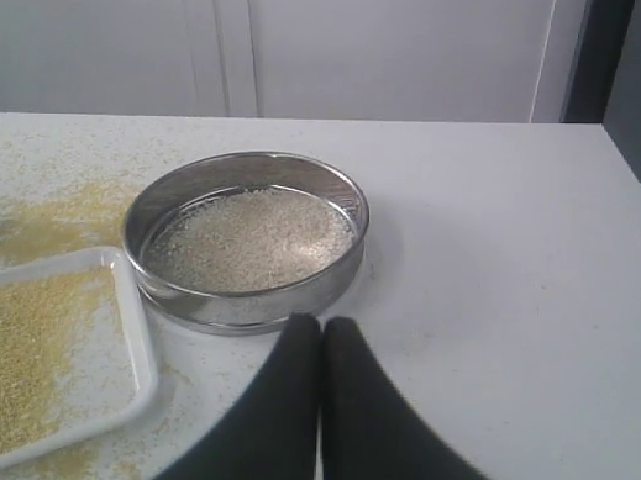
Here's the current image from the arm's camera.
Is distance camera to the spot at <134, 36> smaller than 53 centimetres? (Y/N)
N.
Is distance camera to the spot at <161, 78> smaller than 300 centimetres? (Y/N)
Y.
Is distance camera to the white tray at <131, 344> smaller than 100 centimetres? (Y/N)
Y.
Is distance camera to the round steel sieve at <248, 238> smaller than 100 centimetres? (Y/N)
Y.
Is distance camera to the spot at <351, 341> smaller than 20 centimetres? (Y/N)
Y.
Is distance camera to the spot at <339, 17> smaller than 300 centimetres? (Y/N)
Y.
